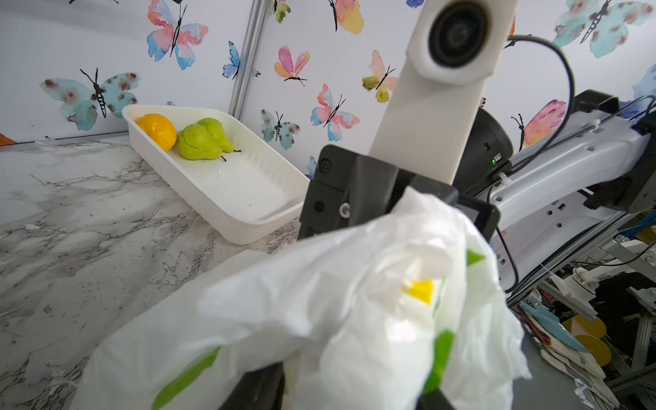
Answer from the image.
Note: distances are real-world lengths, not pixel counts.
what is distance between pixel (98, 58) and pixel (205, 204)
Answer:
318 mm
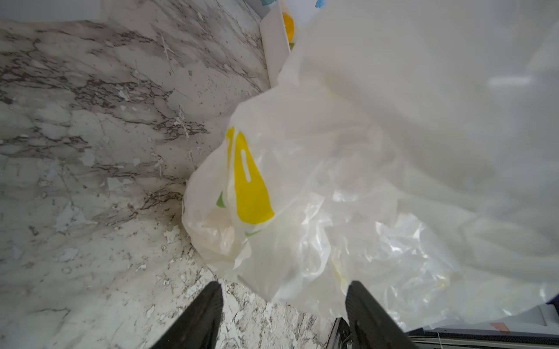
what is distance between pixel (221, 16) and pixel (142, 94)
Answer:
250 mm
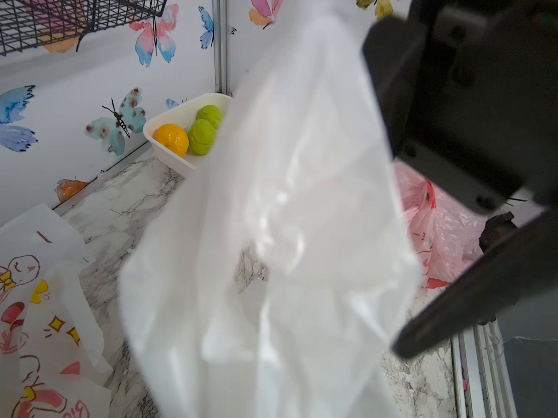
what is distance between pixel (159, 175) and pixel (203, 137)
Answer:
123 mm
